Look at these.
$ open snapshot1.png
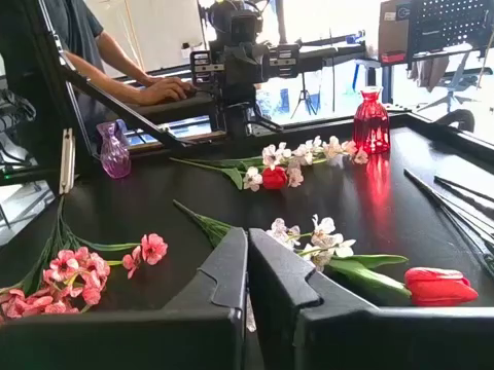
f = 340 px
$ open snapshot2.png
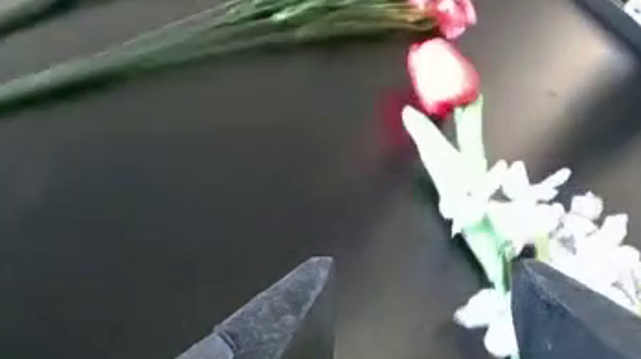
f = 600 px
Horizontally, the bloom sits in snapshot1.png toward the left.
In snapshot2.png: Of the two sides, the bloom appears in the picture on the right.
